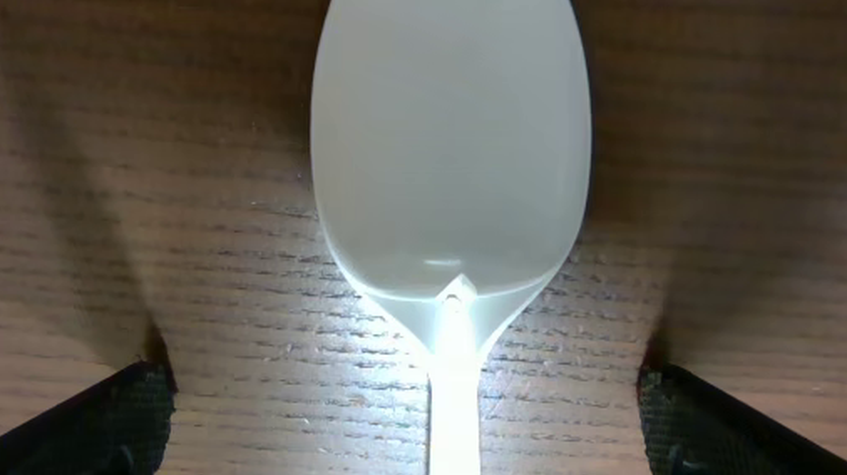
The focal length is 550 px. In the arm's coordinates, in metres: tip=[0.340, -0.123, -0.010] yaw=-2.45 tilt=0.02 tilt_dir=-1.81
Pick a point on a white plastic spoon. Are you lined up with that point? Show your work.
White plastic spoon: pixel (452, 127)
Spot straight below the gripper: (393, 386)
Error right in the picture ~ 0.007 m
Error up in the picture ~ 0.050 m
Picture right, in the arm's axes = (cos(yaw), sin(yaw)) = (cos(-2.45), sin(-2.45)) = (-0.770, -0.638)
Picture up, in the arm's axes = (-sin(yaw), cos(yaw)) = (0.638, -0.770)
Move = error right * picture right + error up * picture up = 0.007 * (-0.770, -0.638) + 0.050 * (0.638, -0.770) = (0.027, -0.043) m
Goal = tip + move = (0.340, -0.123) + (0.027, -0.043) = (0.367, -0.166) m
Length of the move = sqrt(0.027**2 + (-0.043)**2) = 0.051 m
Lined up (within 0.02 m)? 0.051 >= 0.02, so no
